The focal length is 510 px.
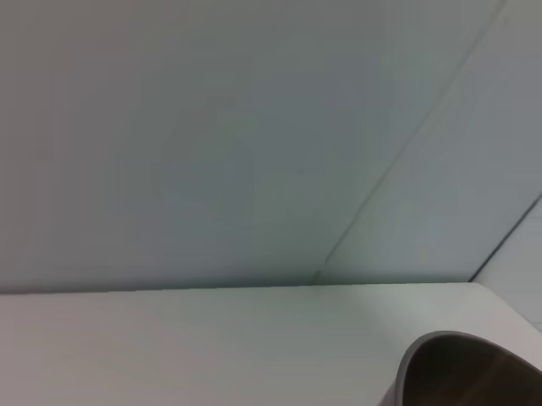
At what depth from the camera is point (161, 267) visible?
0.429 meters

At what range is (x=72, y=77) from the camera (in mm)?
294

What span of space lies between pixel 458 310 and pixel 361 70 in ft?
1.414

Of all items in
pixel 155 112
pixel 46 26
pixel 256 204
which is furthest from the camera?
pixel 256 204

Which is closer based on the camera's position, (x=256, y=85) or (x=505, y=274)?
(x=256, y=85)

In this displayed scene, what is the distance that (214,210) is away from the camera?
42.2 cm

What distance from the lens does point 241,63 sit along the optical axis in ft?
1.141

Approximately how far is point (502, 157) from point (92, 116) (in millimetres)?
517

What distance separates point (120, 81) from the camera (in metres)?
0.310

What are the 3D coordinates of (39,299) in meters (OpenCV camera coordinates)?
(-0.155, 0.065, 0.357)

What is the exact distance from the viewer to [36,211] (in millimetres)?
333

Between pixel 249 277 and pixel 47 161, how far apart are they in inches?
9.61

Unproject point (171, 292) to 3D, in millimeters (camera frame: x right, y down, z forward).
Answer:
(-78, 73, 433)

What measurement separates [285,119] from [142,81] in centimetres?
12.5

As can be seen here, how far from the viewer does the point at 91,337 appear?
1.150 ft

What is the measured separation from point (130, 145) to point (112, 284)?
0.127 meters

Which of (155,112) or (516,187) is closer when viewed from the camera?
(155,112)

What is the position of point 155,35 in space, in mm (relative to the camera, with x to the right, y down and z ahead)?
(-64, -99, 304)

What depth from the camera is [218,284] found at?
1.597 feet

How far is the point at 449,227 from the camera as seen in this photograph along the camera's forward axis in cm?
69.0

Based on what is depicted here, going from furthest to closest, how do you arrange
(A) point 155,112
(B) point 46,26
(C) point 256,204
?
(C) point 256,204, (A) point 155,112, (B) point 46,26

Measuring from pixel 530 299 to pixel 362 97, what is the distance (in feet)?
1.805

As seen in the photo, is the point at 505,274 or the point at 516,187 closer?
the point at 516,187
